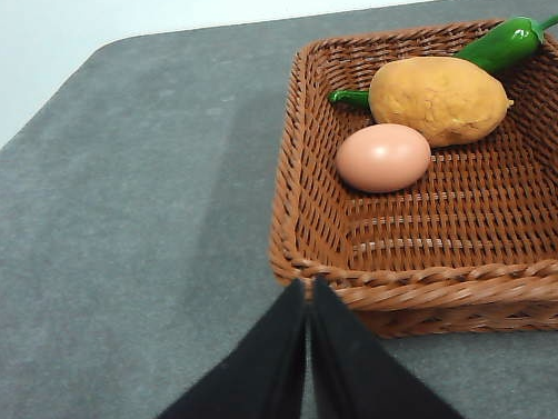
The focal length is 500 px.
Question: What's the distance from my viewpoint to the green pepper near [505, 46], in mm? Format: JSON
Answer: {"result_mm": 367}

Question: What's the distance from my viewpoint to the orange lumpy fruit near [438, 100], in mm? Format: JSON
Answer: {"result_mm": 326}

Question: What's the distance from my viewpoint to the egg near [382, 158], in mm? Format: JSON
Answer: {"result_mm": 305}

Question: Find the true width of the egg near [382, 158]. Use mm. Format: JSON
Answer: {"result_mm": 43}

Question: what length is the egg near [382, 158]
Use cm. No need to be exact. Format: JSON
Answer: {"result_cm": 6}

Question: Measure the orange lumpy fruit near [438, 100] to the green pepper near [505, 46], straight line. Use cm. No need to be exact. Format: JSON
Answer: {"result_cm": 8}

